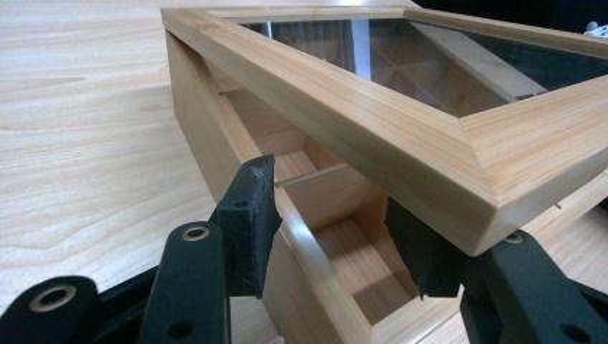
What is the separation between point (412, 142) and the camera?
68 millimetres

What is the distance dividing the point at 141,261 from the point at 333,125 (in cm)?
15.3

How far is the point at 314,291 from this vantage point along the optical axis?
11.2 cm

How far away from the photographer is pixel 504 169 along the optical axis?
6.1cm

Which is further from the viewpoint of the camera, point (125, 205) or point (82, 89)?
point (82, 89)

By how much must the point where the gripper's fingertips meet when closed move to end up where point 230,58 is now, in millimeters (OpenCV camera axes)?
(-41, -55, 16)

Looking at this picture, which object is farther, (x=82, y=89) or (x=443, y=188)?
(x=82, y=89)

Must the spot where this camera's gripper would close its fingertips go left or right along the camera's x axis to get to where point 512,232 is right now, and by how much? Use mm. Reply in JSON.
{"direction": "right", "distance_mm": 36}

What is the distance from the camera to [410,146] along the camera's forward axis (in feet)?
0.217

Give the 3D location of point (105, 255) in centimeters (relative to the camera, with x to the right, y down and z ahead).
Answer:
(-11.3, 4.8, 17.6)

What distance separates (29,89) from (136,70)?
81 mm

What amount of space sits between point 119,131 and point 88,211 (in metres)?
0.074

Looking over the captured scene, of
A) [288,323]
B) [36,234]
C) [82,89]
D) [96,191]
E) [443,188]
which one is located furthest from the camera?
[82,89]

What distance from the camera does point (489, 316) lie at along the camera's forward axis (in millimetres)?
64

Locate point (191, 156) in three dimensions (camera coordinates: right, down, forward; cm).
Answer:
(-8.5, -1.2, 23.6)

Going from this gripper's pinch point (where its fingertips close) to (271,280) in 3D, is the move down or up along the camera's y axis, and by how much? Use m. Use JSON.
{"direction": "down", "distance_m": 0.045}

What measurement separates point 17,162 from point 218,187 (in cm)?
13.6

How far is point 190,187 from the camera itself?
21.7cm

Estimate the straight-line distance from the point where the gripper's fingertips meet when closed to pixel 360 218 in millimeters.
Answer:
105

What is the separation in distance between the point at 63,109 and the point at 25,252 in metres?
0.123

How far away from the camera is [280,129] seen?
0.724 feet

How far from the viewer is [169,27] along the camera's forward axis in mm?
200

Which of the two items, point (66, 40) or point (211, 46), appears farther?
point (66, 40)

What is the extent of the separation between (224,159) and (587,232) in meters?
0.308

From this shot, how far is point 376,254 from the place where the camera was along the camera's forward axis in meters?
0.205

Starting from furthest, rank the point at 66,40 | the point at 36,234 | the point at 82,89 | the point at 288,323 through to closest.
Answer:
the point at 66,40 → the point at 82,89 → the point at 36,234 → the point at 288,323

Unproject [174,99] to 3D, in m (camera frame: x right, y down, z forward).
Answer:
(-0.104, -0.058, 0.248)
